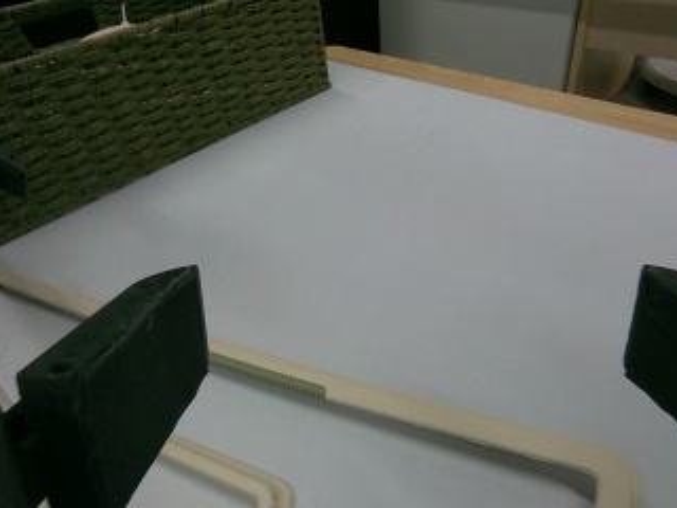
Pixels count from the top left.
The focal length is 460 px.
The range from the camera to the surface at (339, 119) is 18.9 inches.
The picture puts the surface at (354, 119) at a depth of 18.7 inches.
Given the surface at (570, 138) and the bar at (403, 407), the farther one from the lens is the surface at (570, 138).
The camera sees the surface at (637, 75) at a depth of 68.1 inches.
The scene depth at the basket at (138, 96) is 16.1 inches.
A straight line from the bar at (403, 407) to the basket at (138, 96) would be 13.7 inches long.
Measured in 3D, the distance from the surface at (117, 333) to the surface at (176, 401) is 0.8 inches.
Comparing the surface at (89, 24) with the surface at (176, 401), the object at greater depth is the surface at (89, 24).
